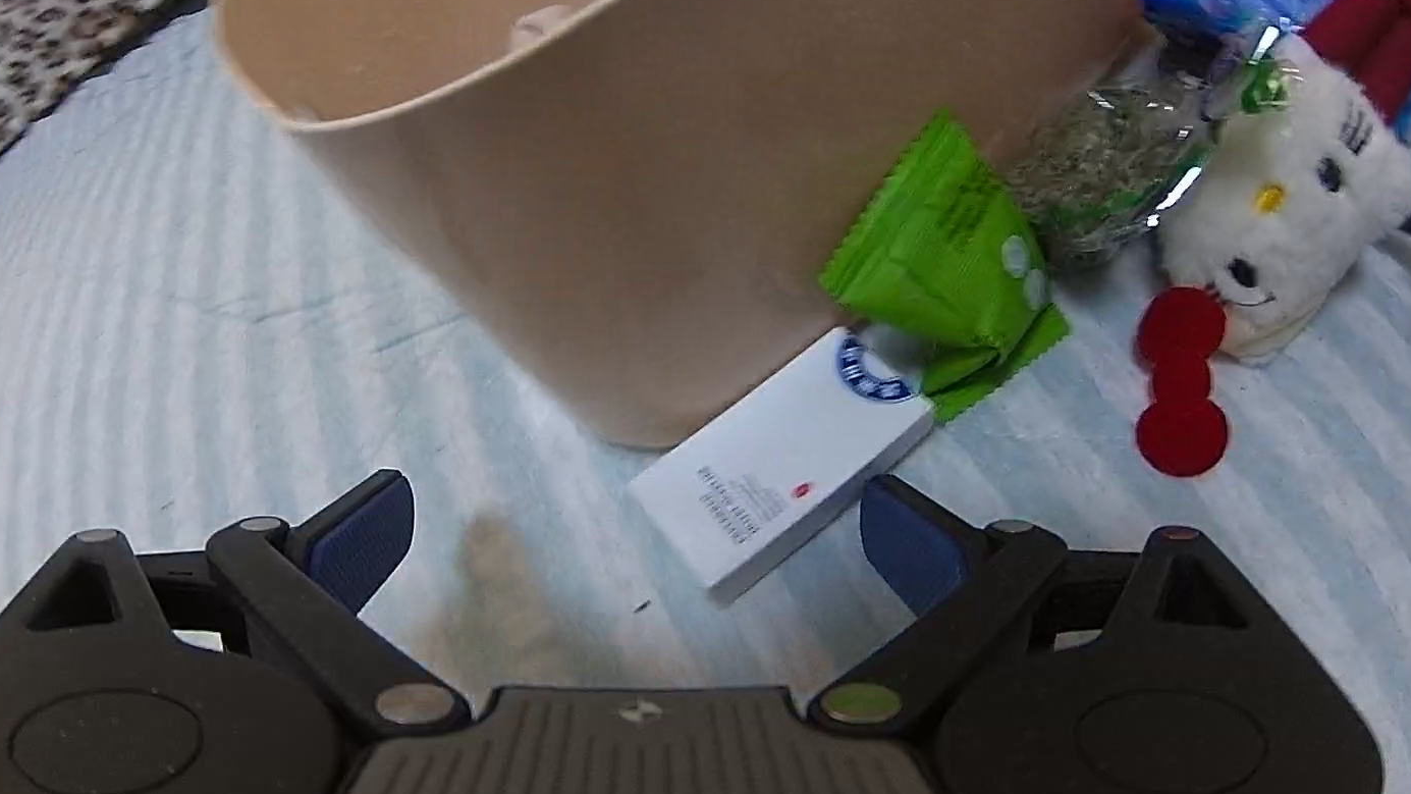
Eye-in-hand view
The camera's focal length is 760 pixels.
Q: How wide does the hand have to open to take the small white box @ (771, 469)? Tell me briefly.
A: About 1.2 inches, judging by the image.
Q: What's the distance to the small white box @ (771, 469) from the camera position? Tell me briefly.
A: Its depth is about 5.9 inches.
Q: What's the camera depth reading for the green packet @ (941, 257)? Tell me briefly.
A: Estimated at 5.6 inches.
